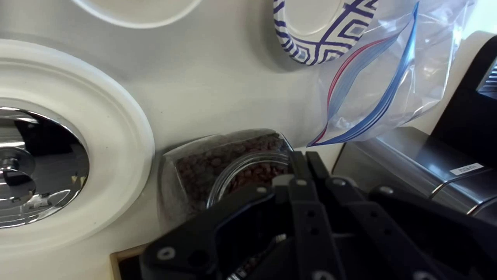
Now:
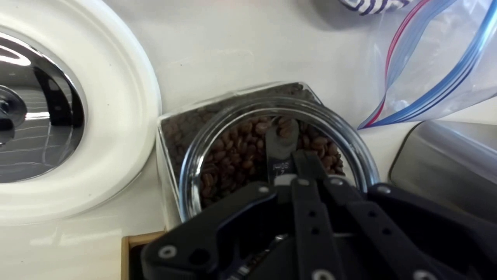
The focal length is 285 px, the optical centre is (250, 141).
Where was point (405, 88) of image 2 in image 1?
[342, 109]
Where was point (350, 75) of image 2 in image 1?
[300, 103]
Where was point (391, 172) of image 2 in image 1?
[333, 171]
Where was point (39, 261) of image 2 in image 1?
out of view
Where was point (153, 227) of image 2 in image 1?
[137, 242]
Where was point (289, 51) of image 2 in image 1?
[251, 91]
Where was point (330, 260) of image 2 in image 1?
on the gripper
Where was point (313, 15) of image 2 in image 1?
[270, 62]
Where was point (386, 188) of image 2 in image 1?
on the gripper
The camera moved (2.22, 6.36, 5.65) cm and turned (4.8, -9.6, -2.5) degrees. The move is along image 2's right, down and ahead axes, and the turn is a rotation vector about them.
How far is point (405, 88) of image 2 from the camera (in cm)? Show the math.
In image 1: (342, 109)
Lens distortion: small
Without the rotation = (342, 109) rotated by (-4.8, 9.6, 2.5) degrees = (399, 137)
Parallax in y = 137 - 88 = 49 px
Pixels from centre = 137 - 141 = -4 px
Depth = (focal length × move down - pixels from centre × move ahead) / parallax = (285 × 6.36 - (-4) × 5.65) / 49 = (1812.6 - (-22.6)) / 49 = 1835.2 / 49 = 37.5 cm
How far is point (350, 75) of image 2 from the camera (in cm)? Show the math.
In image 1: (300, 103)
Lens distortion: small
Without the rotation = (300, 103) rotated by (-4.8, 9.6, 2.5) degrees = (352, 129)
Parallax in y = 129 - 75 = 54 px
Pixels from centre = 129 - 141 = -12 px
Depth = (focal length × move down - pixels from centre × move ahead) / parallax = (285 × 6.36 - (-12) × 5.65) / 54 = (1812.6 - (-67.8)) / 54 = 1880.4 / 54 = 34.8 cm
